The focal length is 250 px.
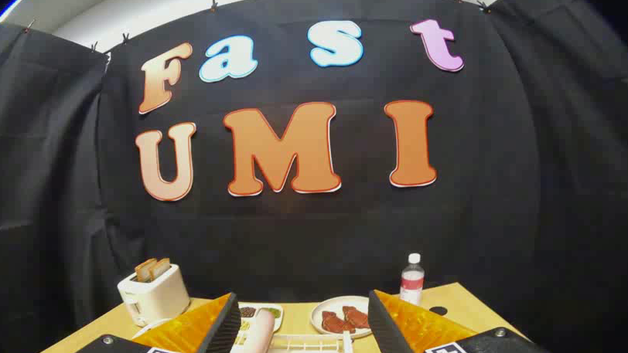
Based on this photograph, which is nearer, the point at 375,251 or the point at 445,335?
the point at 445,335

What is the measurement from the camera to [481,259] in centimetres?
70.8

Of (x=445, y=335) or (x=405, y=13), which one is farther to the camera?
(x=405, y=13)

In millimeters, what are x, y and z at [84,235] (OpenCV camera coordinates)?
(-856, 238, 630)

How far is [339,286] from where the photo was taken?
74.8 centimetres

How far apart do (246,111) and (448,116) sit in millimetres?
651

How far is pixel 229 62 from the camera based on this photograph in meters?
0.783

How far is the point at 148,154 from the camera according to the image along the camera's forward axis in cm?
78.4

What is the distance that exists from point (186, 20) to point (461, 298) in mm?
1564

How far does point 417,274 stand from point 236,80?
86.2cm

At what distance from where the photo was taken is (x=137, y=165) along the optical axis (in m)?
0.798

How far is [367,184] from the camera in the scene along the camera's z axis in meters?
0.745

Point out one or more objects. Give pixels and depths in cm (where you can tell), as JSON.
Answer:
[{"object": "white toaster", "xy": [154, 293], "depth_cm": 44.5}, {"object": "water bottle", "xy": [411, 280]}, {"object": "small tray", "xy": [276, 314]}]

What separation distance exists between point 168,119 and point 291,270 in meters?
0.743

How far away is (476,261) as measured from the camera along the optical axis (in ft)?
2.342

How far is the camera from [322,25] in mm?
759

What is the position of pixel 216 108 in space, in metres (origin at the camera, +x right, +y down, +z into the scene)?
(-0.322, -0.266, 0.776)
